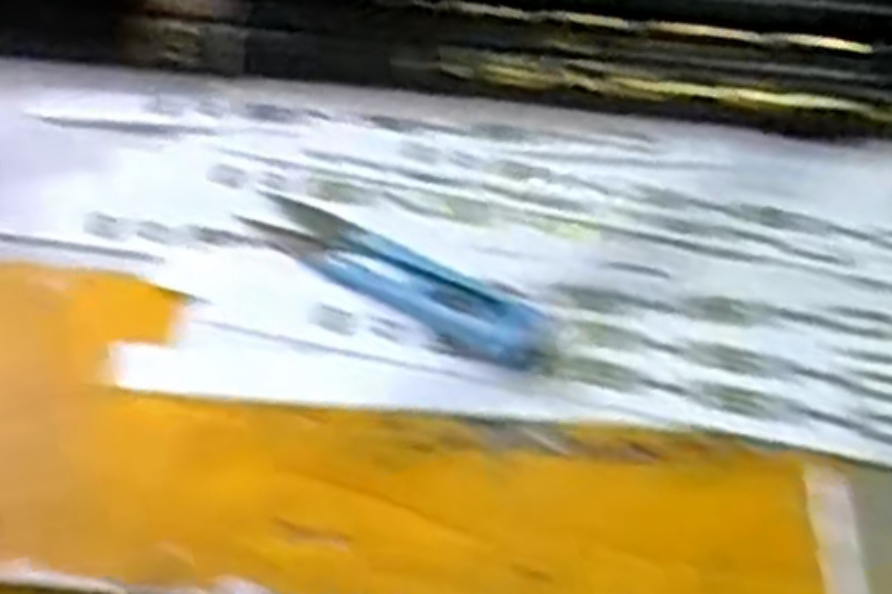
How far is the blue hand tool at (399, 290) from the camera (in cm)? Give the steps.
Edges: (243, 220), (551, 359)
Physical size parallel to the image plane ≈ 10.1 cm
Size in the image = √((551 - 243)² + (359 - 220)²) = 338 px
Focal length ≈ 1290 px
Depth = focal length · physical size / size in the image = 1290 · 10.1 / 338 = 38.5 cm
